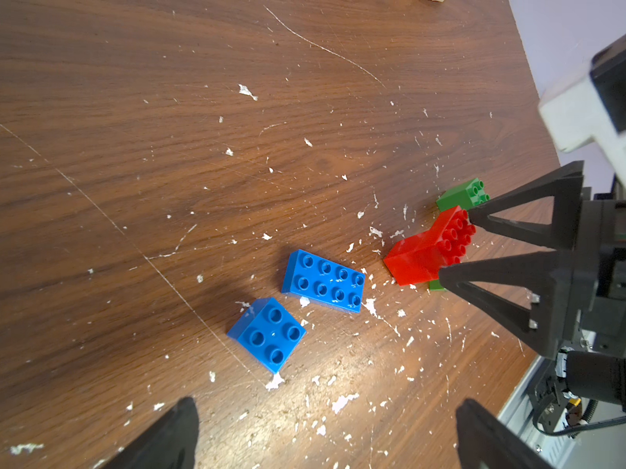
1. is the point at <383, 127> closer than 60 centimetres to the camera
yes
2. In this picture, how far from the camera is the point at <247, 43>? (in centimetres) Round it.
Roughly 23 centimetres from the viewpoint.
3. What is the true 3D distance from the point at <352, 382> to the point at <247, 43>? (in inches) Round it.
Best guess: 11 inches.
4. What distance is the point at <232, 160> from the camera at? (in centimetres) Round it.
The depth is 21 centimetres.
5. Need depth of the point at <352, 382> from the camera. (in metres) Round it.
The depth is 0.22 metres.
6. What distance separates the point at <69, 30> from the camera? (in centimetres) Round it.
It's roughly 17 centimetres from the lens.
